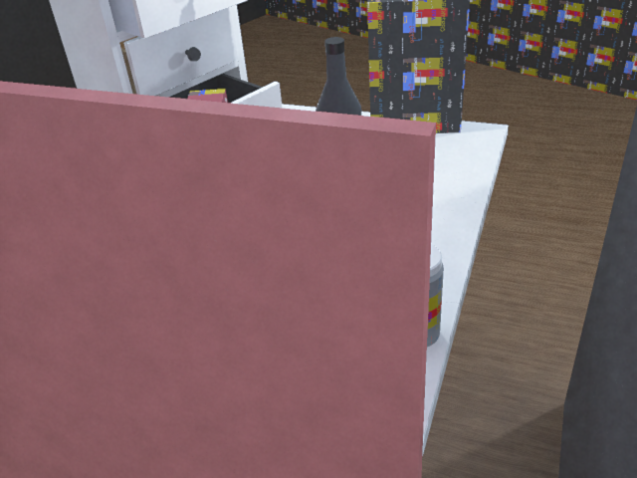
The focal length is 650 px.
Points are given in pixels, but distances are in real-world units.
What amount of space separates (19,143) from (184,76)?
73.4 centimetres

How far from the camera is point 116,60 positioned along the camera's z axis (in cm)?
116.9

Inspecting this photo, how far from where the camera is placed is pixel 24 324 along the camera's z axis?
30.22 inches

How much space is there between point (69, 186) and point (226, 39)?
810mm

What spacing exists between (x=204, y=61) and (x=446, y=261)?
644 millimetres

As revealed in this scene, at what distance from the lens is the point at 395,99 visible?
4.329 ft

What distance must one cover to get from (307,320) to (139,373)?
0.26 m

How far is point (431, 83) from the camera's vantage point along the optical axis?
1293mm

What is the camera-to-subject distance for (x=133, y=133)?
52.7cm

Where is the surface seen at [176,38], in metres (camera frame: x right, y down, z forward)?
(-0.270, -0.382, 1.231)

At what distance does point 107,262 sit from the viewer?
0.64m

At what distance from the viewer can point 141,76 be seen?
120.6cm

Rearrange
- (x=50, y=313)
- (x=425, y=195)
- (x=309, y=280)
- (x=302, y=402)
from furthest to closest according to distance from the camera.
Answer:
(x=50, y=313) > (x=302, y=402) > (x=309, y=280) > (x=425, y=195)

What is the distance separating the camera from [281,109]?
48.6cm

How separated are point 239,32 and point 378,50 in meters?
0.30

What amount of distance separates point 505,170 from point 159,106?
8.127 feet

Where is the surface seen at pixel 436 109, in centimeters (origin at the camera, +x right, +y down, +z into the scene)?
(24.2, -26.6, 132.6)

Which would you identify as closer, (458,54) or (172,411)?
(172,411)

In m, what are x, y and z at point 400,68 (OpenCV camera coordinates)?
(0.162, -0.338, 1.279)

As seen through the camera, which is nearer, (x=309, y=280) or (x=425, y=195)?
(x=425, y=195)

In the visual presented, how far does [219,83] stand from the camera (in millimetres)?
1432

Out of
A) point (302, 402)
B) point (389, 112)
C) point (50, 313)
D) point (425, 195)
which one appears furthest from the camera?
point (389, 112)
